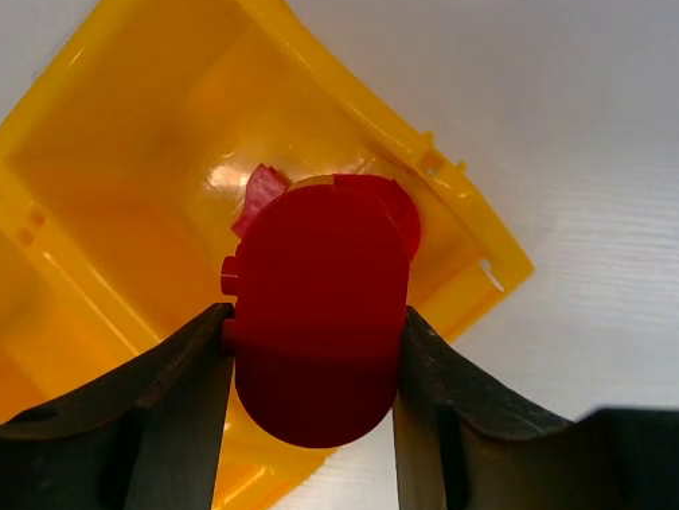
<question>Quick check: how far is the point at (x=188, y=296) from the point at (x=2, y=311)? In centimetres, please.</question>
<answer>12.9 centimetres.</answer>
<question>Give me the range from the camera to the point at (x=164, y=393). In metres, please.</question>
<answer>0.087 metres.</answer>
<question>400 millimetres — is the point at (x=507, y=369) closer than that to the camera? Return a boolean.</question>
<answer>True</answer>
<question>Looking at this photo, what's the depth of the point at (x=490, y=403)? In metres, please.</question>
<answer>0.081 metres.</answer>
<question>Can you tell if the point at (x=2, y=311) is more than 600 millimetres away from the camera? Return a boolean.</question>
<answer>False</answer>
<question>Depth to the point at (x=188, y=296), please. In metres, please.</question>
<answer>0.223 metres.</answer>
